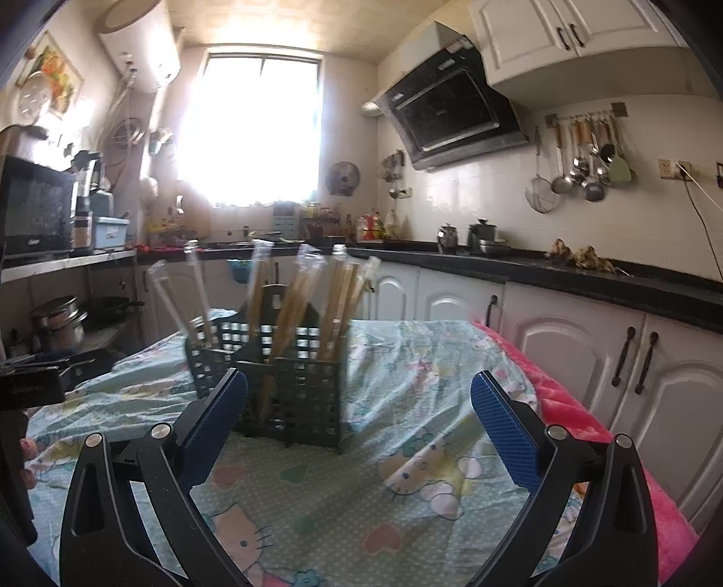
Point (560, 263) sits 80cm from the camera.
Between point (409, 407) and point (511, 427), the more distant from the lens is point (409, 407).
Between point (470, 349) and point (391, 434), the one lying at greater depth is point (470, 349).
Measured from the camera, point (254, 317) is 31cm away.
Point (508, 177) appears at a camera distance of 114cm.
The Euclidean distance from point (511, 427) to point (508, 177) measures 142cm.
